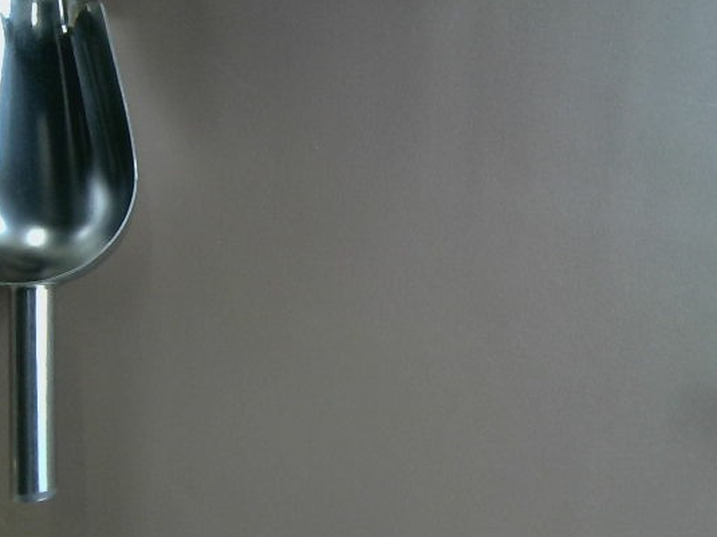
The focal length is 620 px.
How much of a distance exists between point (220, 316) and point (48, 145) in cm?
11.6

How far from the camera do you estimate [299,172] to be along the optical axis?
0.333 m

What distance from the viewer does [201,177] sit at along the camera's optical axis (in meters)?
0.328

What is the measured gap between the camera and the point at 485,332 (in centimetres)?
35.1

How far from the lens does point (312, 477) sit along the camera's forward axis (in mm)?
344

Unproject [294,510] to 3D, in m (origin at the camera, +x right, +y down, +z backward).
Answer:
(-0.036, 0.135, -0.344)

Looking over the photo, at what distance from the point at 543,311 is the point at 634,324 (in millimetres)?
58

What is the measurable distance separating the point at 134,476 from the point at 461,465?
18.0 cm

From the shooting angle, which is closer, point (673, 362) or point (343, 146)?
point (343, 146)

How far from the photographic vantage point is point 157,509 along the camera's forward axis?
335 millimetres

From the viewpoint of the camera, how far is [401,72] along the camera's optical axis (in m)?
0.336

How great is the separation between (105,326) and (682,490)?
1.150 feet

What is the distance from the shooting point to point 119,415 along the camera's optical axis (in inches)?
13.00

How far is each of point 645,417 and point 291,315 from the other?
220mm

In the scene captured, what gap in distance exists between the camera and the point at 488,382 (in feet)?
1.158

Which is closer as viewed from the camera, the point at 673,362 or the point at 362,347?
the point at 362,347

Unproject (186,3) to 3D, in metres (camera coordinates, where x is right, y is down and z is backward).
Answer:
(-0.088, -0.136, -0.321)

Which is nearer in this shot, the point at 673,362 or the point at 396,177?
the point at 396,177

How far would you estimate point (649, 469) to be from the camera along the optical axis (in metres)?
0.369

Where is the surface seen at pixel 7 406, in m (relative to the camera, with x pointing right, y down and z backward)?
(-0.180, 0.071, -0.323)

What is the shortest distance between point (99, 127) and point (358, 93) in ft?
0.428
